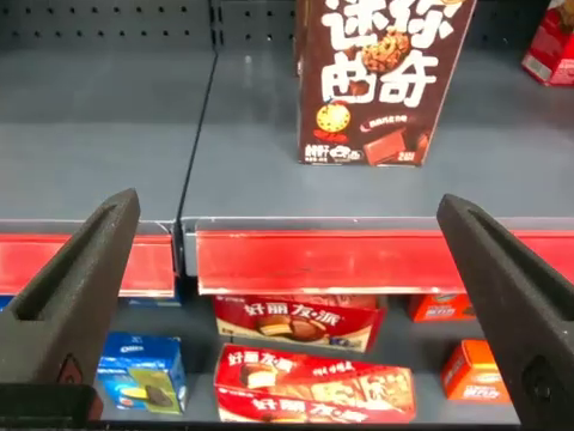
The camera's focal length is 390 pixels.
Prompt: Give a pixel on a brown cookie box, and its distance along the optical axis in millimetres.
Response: column 379, row 78, 247 millimeters

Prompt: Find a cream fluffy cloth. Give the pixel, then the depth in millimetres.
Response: Cream fluffy cloth not visible

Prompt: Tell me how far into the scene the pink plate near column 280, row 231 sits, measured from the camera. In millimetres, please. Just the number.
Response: Not in this picture

